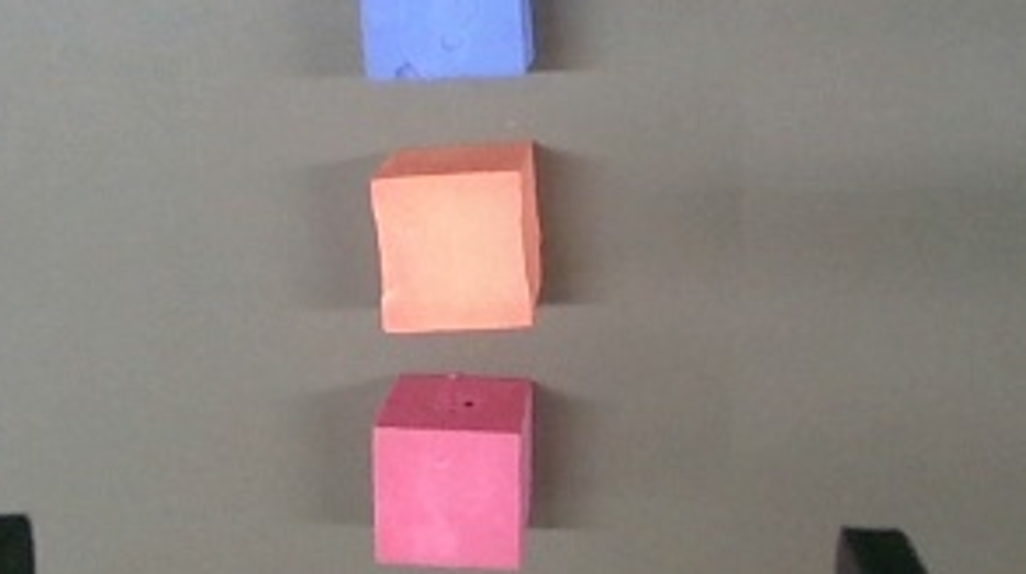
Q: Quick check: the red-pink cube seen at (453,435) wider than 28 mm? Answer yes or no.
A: yes
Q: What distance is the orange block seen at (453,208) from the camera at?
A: 531 mm
